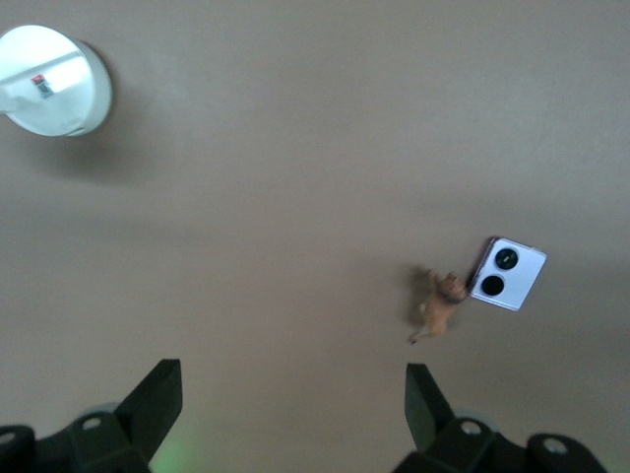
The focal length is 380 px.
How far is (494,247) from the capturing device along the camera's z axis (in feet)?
1.612

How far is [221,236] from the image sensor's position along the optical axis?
510mm

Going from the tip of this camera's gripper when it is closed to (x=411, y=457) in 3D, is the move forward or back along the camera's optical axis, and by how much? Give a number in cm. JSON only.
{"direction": "back", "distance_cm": 7.7}

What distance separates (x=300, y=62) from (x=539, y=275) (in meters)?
0.420

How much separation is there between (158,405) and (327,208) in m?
0.387

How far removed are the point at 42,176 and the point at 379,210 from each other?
0.442 meters

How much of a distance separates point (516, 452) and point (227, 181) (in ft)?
1.459

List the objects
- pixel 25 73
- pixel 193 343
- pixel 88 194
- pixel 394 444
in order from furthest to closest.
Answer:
pixel 394 444 > pixel 193 343 > pixel 88 194 > pixel 25 73

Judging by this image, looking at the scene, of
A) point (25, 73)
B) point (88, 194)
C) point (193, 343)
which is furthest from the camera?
point (193, 343)

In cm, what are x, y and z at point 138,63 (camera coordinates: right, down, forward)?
(-21.7, -21.3, 45.6)

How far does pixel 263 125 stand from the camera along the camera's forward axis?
47.2 cm

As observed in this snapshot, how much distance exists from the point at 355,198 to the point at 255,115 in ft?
0.533

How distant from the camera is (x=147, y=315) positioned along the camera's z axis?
21.36 inches

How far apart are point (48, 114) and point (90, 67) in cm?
7.5

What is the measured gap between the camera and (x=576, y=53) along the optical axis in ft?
1.454

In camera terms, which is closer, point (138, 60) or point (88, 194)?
point (138, 60)

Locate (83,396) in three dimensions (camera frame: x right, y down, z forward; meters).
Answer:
(-0.362, 0.240, 0.582)

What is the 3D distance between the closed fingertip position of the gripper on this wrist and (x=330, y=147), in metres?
0.362

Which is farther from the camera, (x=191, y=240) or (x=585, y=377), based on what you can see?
(x=585, y=377)

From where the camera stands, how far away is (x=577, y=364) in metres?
0.553

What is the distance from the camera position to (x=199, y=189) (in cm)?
49.4

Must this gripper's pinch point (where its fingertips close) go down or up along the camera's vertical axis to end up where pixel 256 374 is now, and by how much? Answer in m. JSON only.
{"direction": "down", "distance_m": 0.137}

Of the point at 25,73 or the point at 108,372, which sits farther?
the point at 108,372

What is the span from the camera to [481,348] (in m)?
0.549

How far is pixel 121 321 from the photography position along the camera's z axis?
54.6 cm

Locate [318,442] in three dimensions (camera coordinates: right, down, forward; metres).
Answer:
(0.001, 0.318, 0.596)

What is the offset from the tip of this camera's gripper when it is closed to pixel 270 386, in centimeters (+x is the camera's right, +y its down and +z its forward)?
(-6.1, 15.6, 40.6)
